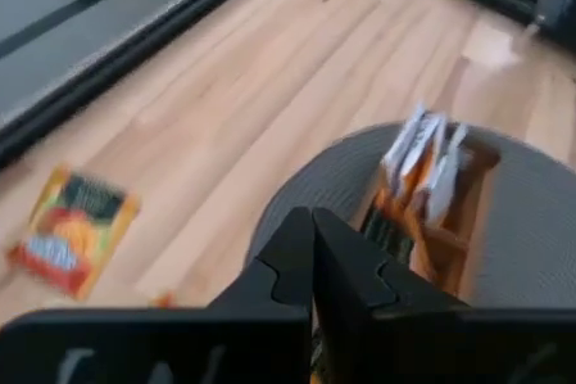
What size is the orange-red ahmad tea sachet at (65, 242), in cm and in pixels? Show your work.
Real size ≈ 7.5 cm
Endpoints: (46, 278), (100, 181)
Apparent size = √((100 - 46)² + (278 - 181)²) = 111 px
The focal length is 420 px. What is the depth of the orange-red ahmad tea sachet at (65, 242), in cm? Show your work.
Depth = focal length × real size / apparent size = 420 × 7.5 / 111 = 28.4 cm
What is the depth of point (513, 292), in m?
0.311
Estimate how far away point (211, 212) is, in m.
0.311
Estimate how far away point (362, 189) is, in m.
0.342
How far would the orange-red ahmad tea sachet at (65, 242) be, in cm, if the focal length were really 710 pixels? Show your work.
Depth = focal length × real size / apparent size = 710 × 7.5 / 111 = 48.0 cm
